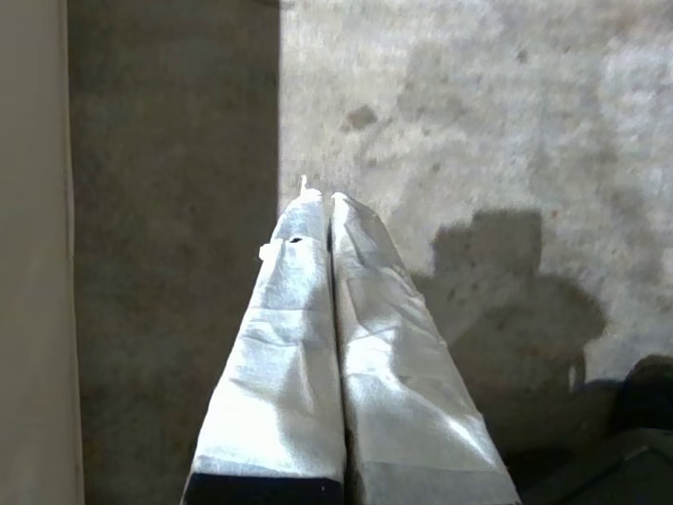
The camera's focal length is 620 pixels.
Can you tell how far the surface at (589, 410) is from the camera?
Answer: 58.6 cm from the camera.
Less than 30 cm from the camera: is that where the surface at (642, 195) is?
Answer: no
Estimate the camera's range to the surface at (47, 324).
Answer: Its depth is about 31.9 cm.
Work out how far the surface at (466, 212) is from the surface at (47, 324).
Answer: I get 35.6 cm.
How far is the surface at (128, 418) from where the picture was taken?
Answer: Close to 55.5 cm.
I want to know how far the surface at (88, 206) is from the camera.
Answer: I'd estimate 51.4 cm.
